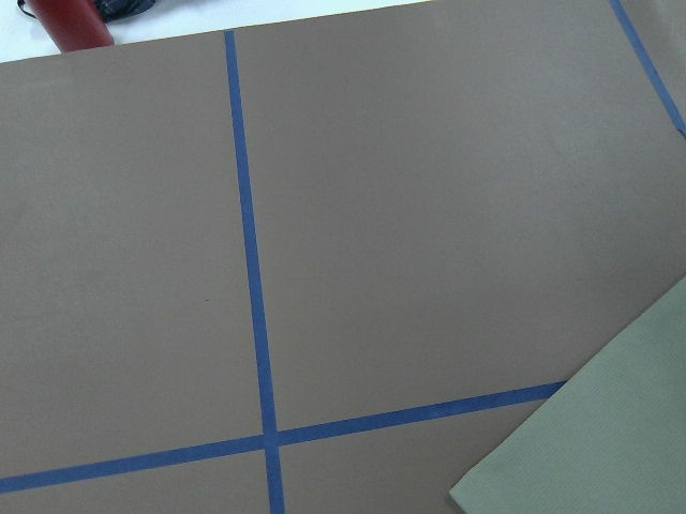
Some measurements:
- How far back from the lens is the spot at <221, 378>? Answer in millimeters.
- 374 mm
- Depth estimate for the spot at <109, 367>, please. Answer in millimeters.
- 379 mm
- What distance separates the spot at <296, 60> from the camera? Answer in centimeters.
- 48.8 cm
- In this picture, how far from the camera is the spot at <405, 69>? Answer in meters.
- 0.481 m
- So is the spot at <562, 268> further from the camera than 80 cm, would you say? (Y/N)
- N
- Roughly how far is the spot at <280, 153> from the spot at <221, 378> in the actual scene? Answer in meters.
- 0.202 m
